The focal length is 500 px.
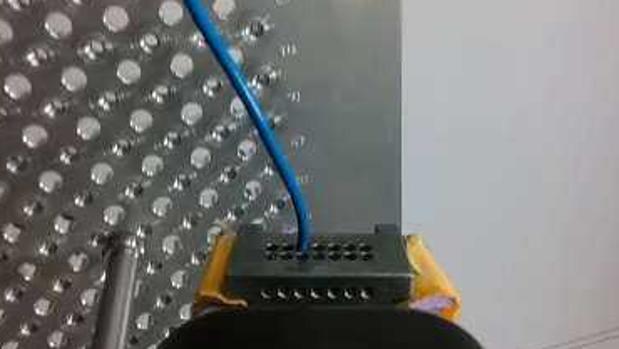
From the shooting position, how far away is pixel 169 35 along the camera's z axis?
0.194 meters

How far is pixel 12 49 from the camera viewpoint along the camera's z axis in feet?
0.602

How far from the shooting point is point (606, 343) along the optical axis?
4.452 feet

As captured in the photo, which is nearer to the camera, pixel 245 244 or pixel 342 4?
pixel 245 244

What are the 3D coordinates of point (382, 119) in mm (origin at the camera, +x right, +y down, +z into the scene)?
(33, -25, 229)

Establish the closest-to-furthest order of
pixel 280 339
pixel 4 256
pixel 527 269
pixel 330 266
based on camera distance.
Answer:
1. pixel 280 339
2. pixel 330 266
3. pixel 4 256
4. pixel 527 269

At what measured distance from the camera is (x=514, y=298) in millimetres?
1186

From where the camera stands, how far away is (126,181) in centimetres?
21.3

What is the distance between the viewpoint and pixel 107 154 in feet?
0.678

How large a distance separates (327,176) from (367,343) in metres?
0.161

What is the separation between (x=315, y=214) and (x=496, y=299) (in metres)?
1.060

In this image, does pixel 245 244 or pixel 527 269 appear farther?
pixel 527 269

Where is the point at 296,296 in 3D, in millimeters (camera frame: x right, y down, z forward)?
(-3, 27, 112)

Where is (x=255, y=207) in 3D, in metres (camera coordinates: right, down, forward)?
(-0.025, 0.015, 0.232)

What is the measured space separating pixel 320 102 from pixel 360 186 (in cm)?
4.7

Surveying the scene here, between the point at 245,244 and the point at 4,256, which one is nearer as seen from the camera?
the point at 245,244

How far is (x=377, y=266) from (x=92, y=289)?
0.545 ft

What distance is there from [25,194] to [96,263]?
42 millimetres

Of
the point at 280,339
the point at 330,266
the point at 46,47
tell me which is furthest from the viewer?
the point at 46,47

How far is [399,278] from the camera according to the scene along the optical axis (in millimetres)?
111

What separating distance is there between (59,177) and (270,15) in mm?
108

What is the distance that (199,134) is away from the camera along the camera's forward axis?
21.3 centimetres

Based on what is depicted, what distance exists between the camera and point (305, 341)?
7.5 cm
